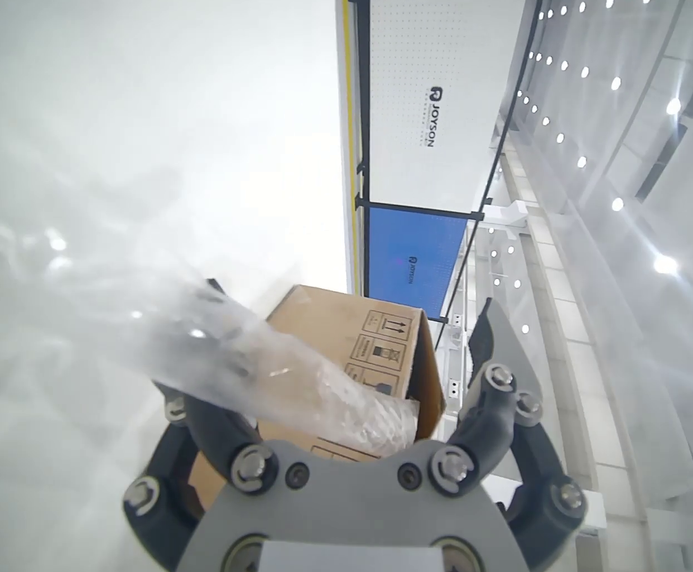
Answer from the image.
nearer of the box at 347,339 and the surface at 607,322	The box at 347,339
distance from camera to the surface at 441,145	79 inches
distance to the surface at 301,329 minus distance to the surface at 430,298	-110 inches
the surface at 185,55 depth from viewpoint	6 inches
